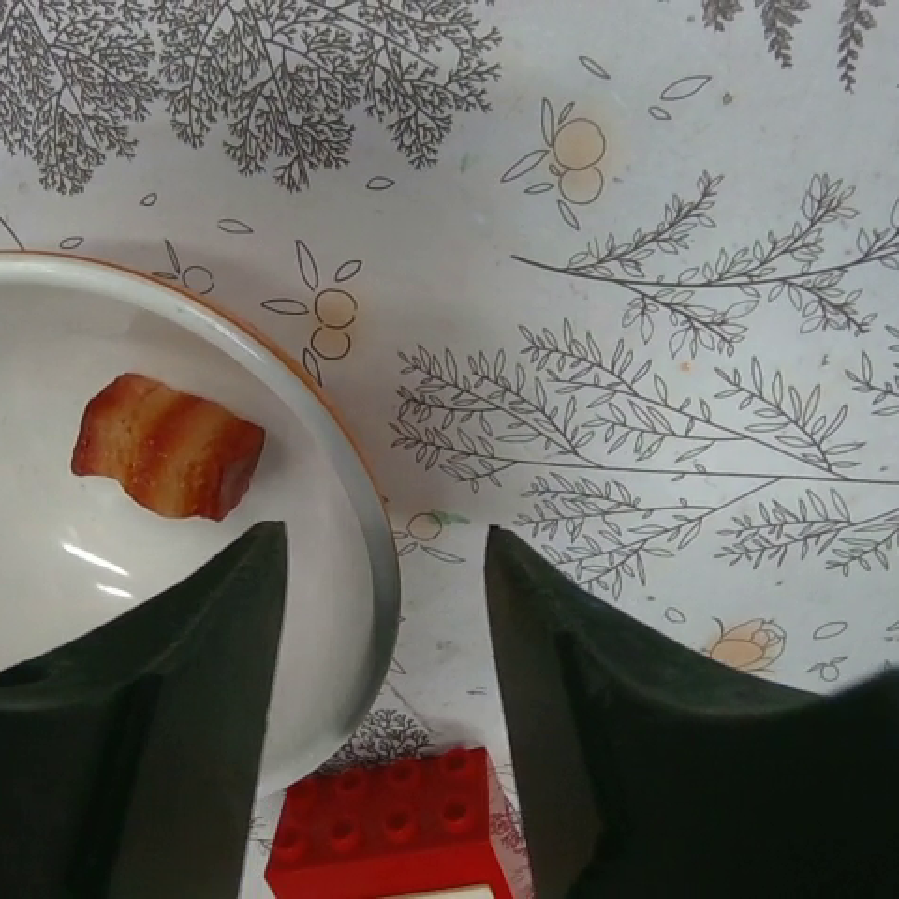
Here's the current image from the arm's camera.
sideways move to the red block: 0.004 metres right
